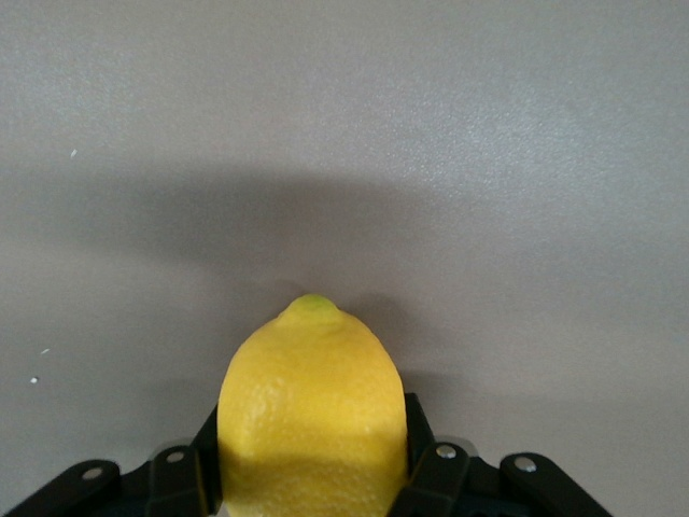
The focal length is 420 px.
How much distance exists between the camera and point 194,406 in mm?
175

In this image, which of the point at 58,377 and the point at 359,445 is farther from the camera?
the point at 58,377

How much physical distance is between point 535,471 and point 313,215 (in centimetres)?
10.5

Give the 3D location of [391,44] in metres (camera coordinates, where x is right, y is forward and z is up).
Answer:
(0.015, 0.142, 0.074)

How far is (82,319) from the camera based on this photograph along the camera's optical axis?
0.17 meters

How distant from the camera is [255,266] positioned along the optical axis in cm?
16.1

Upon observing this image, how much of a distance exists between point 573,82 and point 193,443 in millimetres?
169

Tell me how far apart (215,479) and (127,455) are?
8.6 centimetres

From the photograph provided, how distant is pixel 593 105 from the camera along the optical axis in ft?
0.47

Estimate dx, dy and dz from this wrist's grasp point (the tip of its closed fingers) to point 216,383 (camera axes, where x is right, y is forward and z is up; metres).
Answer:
(-0.043, 0.008, 0.008)

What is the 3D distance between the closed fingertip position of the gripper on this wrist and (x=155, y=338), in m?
0.07

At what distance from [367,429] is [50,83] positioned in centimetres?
16.5

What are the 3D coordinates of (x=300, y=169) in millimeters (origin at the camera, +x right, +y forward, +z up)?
(-17, 153, 33)

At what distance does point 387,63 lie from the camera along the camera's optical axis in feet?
0.47

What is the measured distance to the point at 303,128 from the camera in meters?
0.15

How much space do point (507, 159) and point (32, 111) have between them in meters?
0.18

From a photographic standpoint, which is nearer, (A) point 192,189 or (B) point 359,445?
(B) point 359,445

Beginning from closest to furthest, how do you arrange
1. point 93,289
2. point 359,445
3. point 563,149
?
1. point 359,445
2. point 563,149
3. point 93,289

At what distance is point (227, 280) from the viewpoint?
0.16 metres

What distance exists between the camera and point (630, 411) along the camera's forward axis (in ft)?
0.54

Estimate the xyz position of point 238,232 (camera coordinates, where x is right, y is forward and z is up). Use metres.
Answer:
(-0.041, 0.159, 0.011)

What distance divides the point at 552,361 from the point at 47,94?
0.710 ft

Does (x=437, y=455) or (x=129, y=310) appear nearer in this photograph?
(x=437, y=455)

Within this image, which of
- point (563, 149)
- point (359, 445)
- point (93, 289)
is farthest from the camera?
point (93, 289)

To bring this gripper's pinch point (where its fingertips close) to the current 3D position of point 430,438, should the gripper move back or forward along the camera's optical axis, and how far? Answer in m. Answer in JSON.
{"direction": "back", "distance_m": 0.041}

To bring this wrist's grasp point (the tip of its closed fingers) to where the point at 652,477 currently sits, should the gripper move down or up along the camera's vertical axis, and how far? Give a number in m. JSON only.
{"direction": "down", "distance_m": 0.029}

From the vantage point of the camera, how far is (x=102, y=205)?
160 mm
